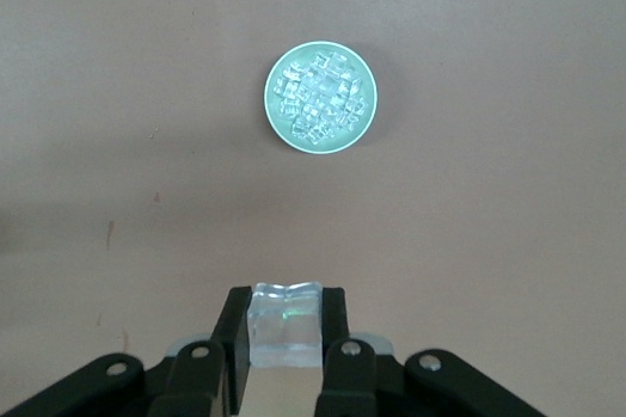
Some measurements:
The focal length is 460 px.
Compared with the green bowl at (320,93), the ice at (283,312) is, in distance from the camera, closer.
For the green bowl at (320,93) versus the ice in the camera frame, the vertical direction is up.
